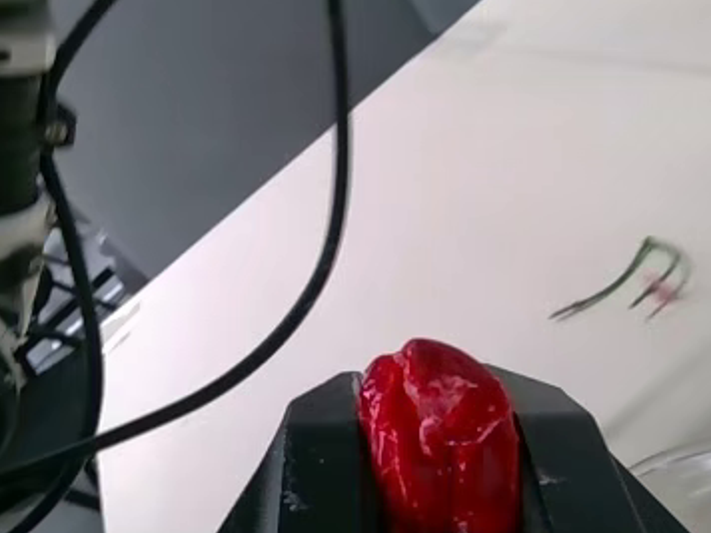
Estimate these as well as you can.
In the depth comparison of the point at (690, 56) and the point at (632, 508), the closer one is the point at (632, 508).
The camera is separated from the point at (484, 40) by 63.7 centimetres.
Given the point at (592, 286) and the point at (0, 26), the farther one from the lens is the point at (592, 286).
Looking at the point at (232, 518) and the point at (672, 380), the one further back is the point at (672, 380).
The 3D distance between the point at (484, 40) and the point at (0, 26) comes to 49.7 centimetres.
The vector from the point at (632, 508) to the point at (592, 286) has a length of 27.7 centimetres.
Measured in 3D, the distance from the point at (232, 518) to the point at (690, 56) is 42.5 centimetres.
